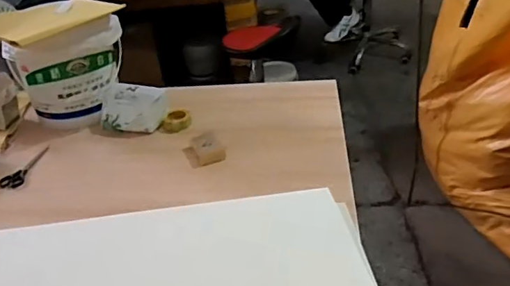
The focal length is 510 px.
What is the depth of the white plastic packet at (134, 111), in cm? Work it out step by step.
Endpoints: (102, 108), (167, 108)
Actual size ≈ 15.3 cm
Apparent size = 167 − 102 = 65 px
Distance from the camera = focal length × actual size / apparent size = 510 × 15.3 / 65 = 120.0 cm
